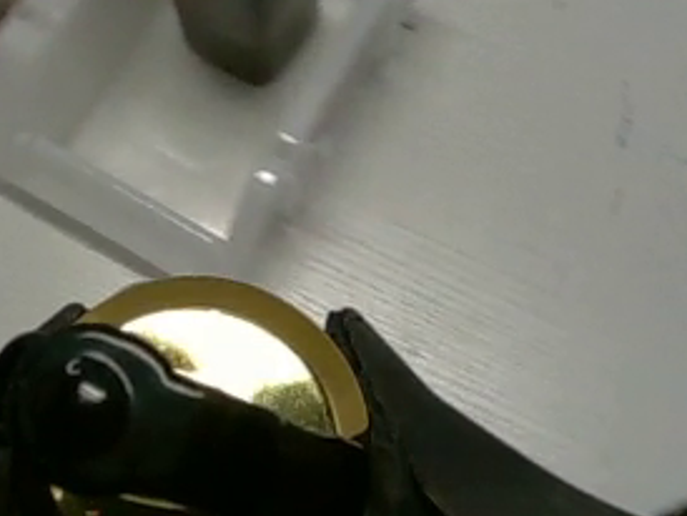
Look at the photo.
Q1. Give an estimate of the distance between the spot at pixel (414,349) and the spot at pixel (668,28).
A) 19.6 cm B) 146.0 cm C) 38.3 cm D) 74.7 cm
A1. A)

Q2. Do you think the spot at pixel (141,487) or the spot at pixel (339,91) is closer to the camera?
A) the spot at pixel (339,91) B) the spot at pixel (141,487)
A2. B)

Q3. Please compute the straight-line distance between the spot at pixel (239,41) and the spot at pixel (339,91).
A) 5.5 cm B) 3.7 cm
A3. A)

